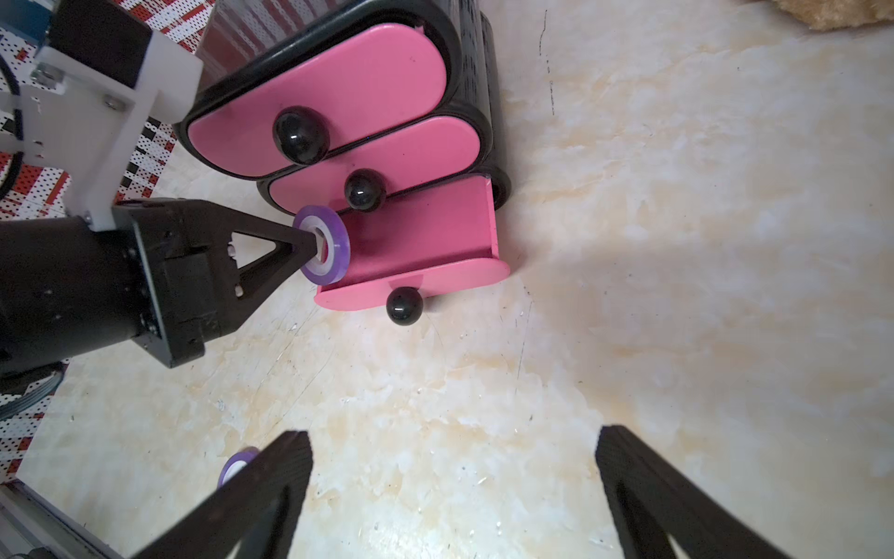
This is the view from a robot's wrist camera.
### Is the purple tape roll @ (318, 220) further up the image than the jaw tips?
yes

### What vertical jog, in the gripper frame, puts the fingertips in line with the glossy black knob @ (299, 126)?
8 centimeters up

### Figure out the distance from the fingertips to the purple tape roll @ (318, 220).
18 centimeters

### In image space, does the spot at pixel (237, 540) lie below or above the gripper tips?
below

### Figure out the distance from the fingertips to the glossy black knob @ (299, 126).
18 centimeters

